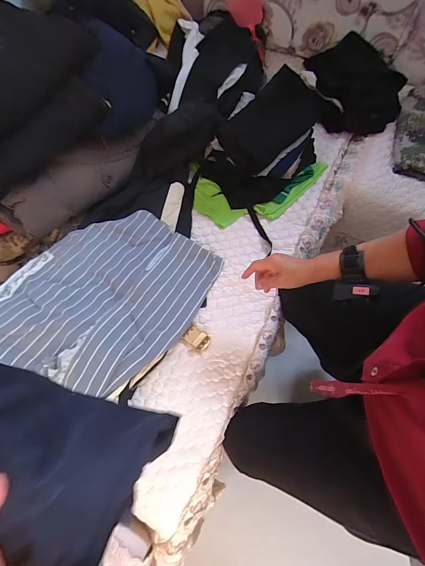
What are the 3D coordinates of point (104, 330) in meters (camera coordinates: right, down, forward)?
(-0.226, 0.099, 0.626)

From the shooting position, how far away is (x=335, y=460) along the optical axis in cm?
52.4

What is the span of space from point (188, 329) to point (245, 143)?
0.489 m

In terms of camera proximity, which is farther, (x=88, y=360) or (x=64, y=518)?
(x=88, y=360)

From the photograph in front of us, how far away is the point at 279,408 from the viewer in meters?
0.619

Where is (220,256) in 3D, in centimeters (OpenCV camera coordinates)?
(2.1, -6.8, 76.1)

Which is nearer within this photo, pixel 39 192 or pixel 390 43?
pixel 39 192

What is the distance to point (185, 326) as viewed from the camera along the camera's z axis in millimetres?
675

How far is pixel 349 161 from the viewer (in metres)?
0.835

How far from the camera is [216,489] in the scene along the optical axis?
2.299 feet

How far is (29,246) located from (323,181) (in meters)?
0.778

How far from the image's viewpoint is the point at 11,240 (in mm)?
674

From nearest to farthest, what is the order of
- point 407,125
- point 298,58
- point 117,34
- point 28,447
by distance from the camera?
1. point 28,447
2. point 117,34
3. point 407,125
4. point 298,58

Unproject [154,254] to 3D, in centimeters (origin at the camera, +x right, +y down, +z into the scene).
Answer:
(-14.2, -7.0, 73.2)

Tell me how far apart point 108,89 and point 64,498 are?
755 millimetres

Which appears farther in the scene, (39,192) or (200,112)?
(200,112)

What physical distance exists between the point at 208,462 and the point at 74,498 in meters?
0.377

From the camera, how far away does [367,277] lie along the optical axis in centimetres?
47.4

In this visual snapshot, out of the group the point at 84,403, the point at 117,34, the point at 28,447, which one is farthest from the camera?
the point at 117,34

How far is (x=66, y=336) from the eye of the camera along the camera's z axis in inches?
24.12

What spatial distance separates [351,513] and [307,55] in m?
1.160

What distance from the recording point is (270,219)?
0.794m

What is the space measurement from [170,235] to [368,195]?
53.4 centimetres
